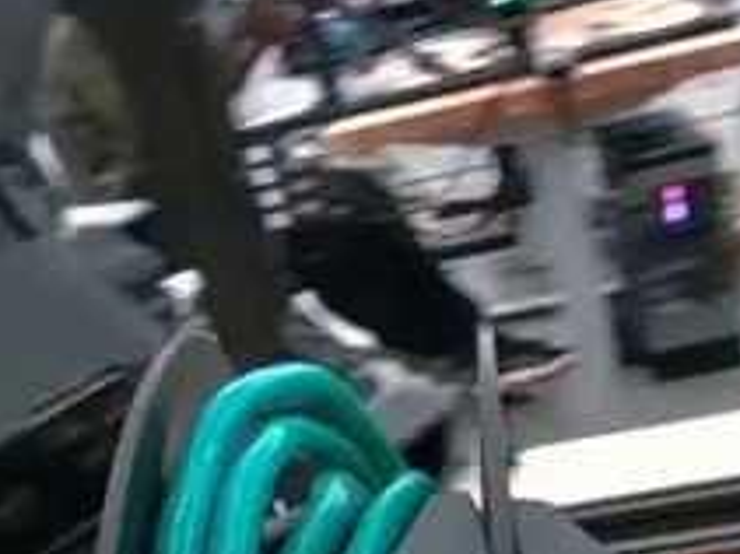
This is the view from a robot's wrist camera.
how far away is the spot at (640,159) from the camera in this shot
2.61 meters.
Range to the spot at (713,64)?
2.00 meters.
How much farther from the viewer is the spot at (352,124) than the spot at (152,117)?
1.63 meters.
